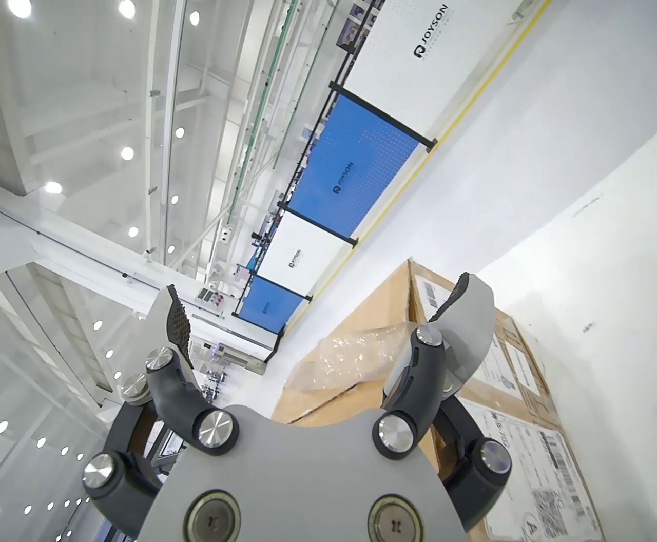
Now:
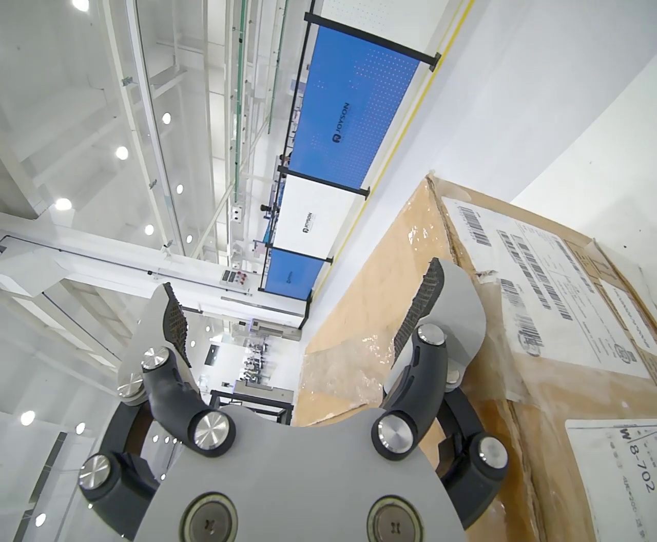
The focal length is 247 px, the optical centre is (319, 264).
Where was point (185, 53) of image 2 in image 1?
[212, 80]
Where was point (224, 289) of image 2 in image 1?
[197, 307]
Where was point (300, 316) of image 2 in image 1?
[268, 349]
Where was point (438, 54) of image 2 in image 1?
[435, 140]
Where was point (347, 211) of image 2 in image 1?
[334, 255]
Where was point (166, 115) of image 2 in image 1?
[180, 129]
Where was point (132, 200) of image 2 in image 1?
[124, 200]
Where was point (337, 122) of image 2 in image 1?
[339, 176]
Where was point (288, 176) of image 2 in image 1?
[286, 213]
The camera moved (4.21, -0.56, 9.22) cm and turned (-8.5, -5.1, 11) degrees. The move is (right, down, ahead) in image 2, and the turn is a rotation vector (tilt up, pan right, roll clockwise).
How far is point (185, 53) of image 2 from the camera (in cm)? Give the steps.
In image 1: (212, 80)
Lens distortion: too large to triangulate
Depth ~ 367.9 cm
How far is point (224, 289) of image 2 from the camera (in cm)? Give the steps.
In image 1: (197, 307)
Lens distortion: small
With the camera's turn undone = (197, 307) rotated by (8.5, 5.1, -11) degrees = (232, 288)
Parallax in x = 232 - 224 = 8 px, too small to triangulate
Depth ~ 363.7 cm
